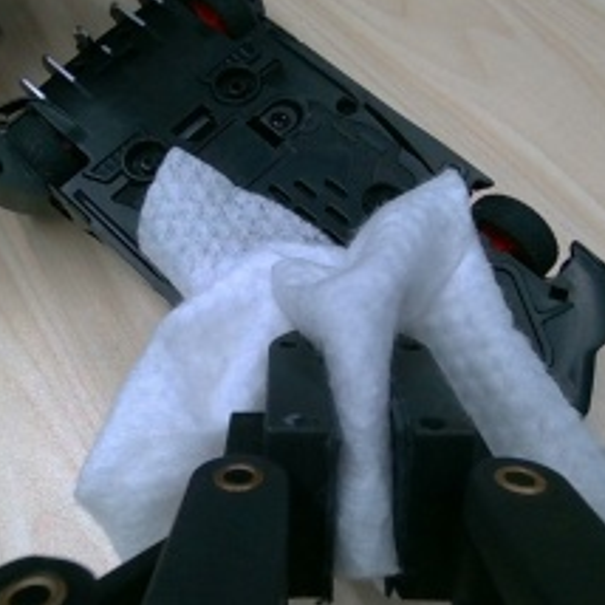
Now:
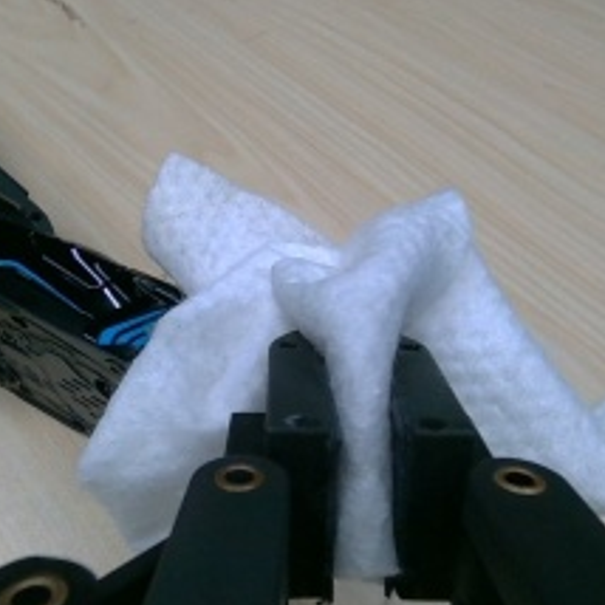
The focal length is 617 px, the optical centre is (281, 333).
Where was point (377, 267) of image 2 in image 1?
moved
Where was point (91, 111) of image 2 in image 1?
out of view
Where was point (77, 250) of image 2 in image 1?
moved
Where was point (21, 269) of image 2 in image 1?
moved
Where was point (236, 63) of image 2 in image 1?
out of view
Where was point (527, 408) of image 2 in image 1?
moved
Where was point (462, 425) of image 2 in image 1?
on the gripper
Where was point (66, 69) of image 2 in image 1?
out of view
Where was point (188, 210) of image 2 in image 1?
moved
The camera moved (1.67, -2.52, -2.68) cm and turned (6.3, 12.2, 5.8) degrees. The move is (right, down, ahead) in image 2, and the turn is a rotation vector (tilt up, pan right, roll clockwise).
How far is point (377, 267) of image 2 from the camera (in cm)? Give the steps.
Same point in image 1: it moved, so can't triangulate
Depth by eye ≈ 9.5 cm
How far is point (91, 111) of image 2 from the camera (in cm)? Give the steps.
Same point in image 1: out of view, so can't triangulate
Depth by eye ≈ 27.8 cm
